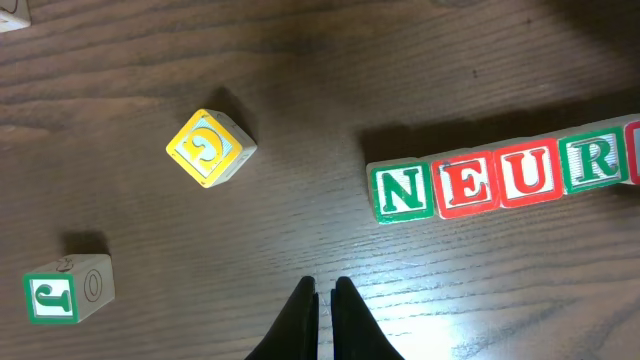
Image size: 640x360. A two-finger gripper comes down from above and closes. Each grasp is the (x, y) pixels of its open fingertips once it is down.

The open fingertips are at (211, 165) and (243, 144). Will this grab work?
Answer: No

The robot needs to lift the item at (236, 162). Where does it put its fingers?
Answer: [[188, 115], [255, 179]]

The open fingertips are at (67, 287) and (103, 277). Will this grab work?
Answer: No

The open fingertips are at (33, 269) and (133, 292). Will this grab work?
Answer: Yes

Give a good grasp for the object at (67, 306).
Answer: [[73, 334], [84, 221]]

